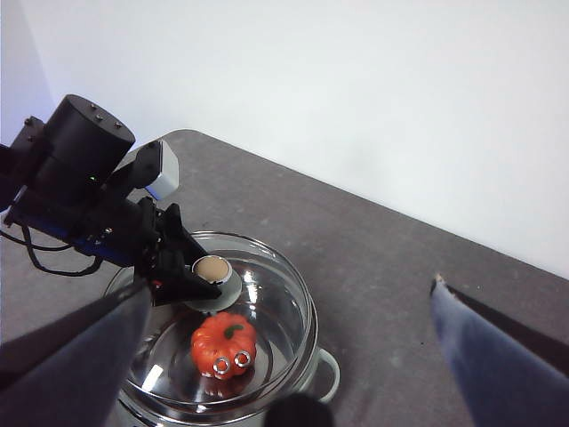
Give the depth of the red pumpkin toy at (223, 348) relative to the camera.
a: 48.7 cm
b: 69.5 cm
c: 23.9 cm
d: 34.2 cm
a
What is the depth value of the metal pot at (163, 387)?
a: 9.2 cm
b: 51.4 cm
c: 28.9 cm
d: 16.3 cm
b
